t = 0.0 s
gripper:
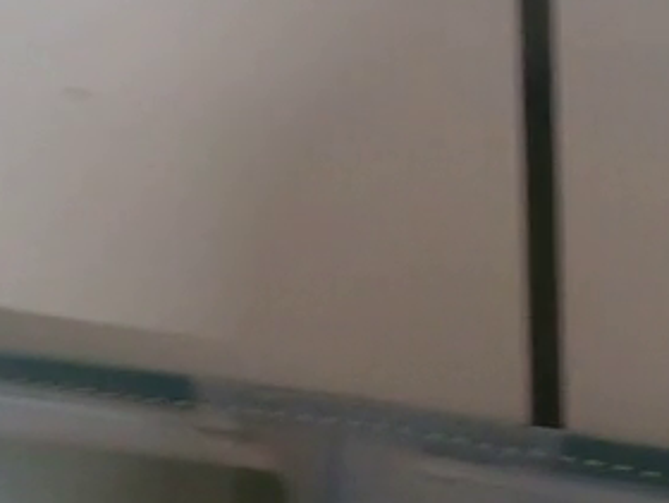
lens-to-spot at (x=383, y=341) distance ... 10.9cm
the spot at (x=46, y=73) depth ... 11.7cm
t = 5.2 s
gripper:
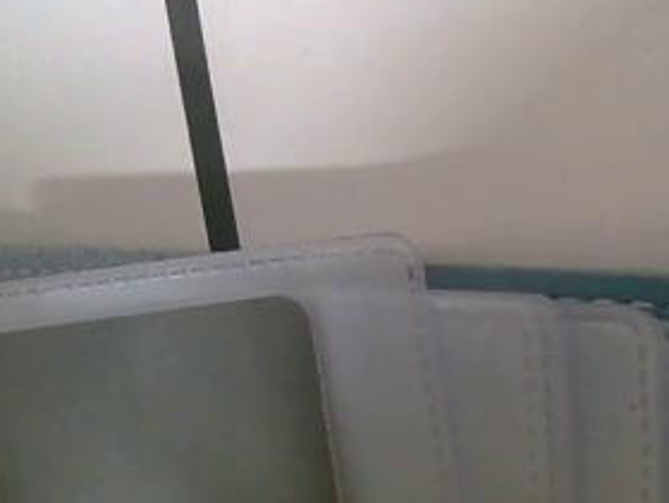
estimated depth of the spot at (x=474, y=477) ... 8.6cm
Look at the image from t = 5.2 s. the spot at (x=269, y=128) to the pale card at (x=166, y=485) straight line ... 3.8cm
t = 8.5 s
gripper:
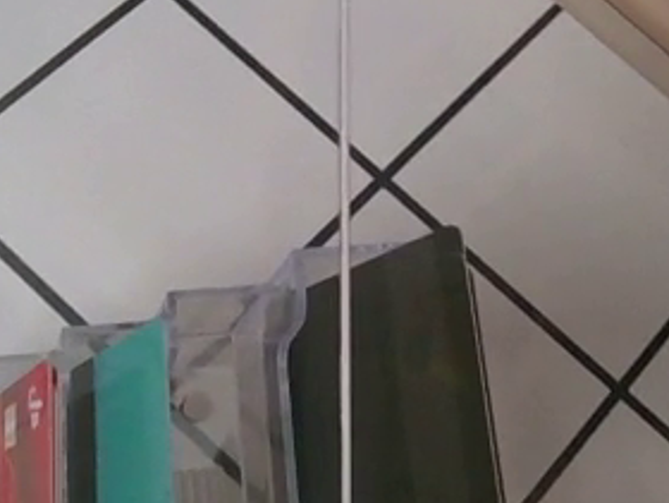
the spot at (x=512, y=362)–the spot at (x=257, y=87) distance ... 12.0cm
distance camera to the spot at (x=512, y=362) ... 28.9cm
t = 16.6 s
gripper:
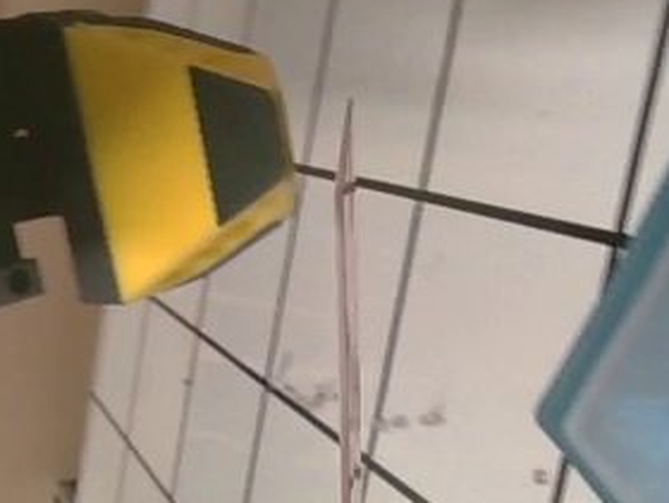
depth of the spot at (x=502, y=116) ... 30.1cm
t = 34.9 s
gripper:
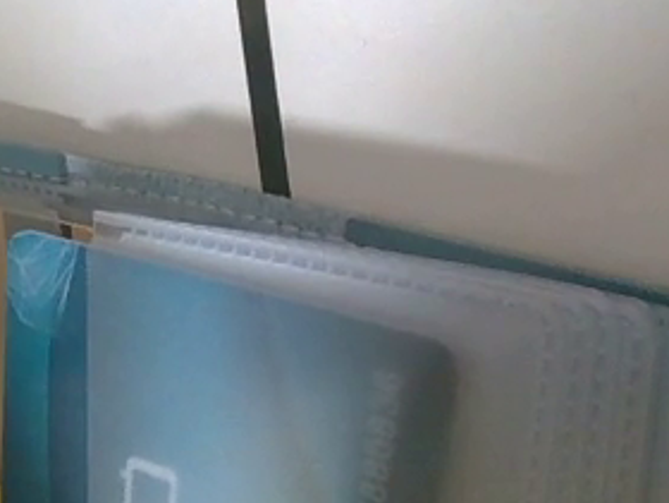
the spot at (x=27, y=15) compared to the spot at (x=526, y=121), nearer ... The spot at (x=526, y=121)
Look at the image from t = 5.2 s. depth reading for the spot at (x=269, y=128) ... 10.0cm
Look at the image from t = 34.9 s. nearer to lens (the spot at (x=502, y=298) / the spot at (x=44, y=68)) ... The spot at (x=502, y=298)
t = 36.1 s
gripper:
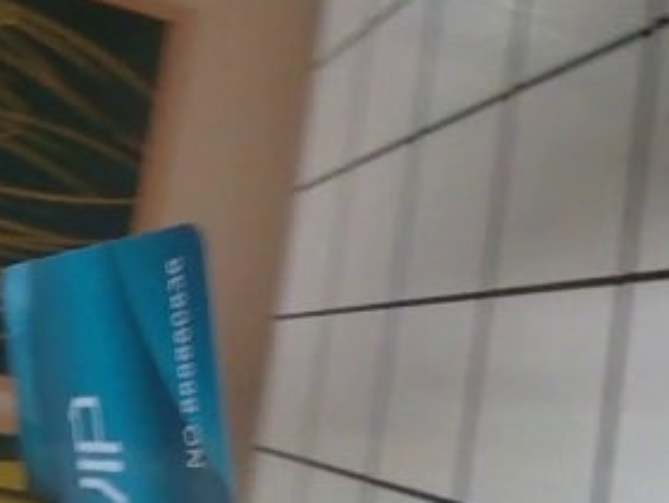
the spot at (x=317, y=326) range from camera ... 64.9cm
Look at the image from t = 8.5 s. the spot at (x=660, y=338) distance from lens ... 30.0cm
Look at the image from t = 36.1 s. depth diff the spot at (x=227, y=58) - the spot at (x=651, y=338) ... 46.5cm
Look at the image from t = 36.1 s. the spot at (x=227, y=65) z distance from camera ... 80.2cm
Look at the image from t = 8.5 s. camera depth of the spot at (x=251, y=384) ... 19.8cm
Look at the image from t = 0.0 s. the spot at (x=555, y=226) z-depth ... 10.5cm
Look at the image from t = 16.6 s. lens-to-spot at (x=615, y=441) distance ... 22.9cm
